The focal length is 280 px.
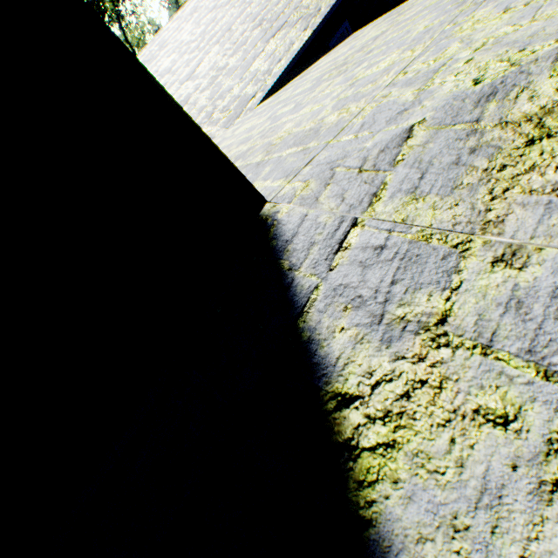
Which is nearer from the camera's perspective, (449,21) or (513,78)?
(513,78)

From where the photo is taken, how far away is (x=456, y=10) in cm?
222

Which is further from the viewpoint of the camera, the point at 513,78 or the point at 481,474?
the point at 513,78

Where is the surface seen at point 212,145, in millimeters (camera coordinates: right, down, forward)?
(-280, -563, 1173)

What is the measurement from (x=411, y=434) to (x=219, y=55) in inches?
330

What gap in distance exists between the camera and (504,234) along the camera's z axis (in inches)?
31.1

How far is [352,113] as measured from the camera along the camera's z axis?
1.70m

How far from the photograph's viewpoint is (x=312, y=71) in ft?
14.7

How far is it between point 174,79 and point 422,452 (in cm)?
893

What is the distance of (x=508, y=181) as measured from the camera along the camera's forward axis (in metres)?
0.86

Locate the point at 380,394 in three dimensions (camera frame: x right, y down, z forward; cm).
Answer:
(27, 31, 74)

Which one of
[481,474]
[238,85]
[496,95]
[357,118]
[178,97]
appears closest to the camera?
[481,474]

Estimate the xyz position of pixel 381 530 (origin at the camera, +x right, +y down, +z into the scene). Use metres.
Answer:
(0.22, 0.55, 0.61)

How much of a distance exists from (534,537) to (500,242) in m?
0.65

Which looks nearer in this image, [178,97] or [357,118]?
[357,118]

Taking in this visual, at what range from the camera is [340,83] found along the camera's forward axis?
2574 millimetres

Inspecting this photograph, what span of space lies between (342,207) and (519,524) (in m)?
0.99

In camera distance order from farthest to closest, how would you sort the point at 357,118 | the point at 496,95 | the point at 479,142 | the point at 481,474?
1. the point at 357,118
2. the point at 496,95
3. the point at 479,142
4. the point at 481,474

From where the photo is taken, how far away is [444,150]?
3.38 ft

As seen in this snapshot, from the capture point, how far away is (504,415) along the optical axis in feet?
1.99

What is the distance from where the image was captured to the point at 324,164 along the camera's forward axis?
137 centimetres

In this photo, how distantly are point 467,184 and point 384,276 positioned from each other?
0.41 metres

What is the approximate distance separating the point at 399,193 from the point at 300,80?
4.39 m
